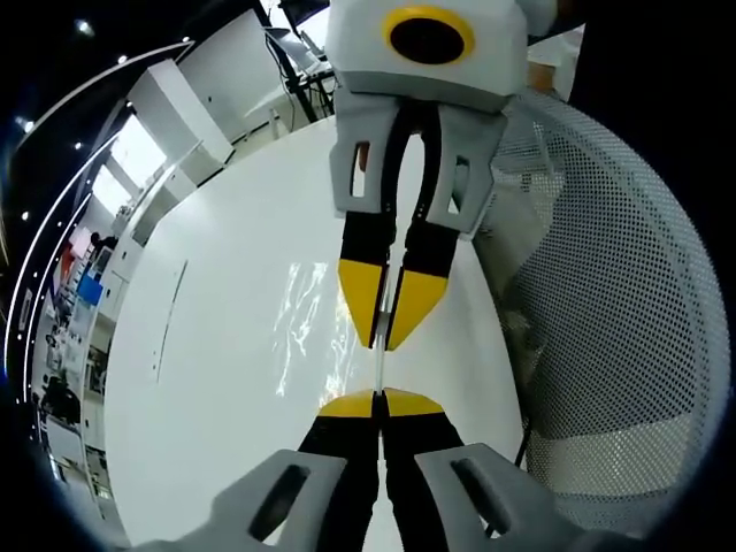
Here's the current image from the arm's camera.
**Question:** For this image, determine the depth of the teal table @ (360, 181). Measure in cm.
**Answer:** no teal table visible

**Question:** Give the pixel coordinates of a white table.
**Answer:** (219, 368)

**Question:** How far away from the viewer does the spot at (183, 248) sit in cm?
**Answer:** ~51.4 cm

**Question:** From the spot at (304, 166), how far is the spot at (346, 112) in cm?
**Answer:** ~44.3 cm

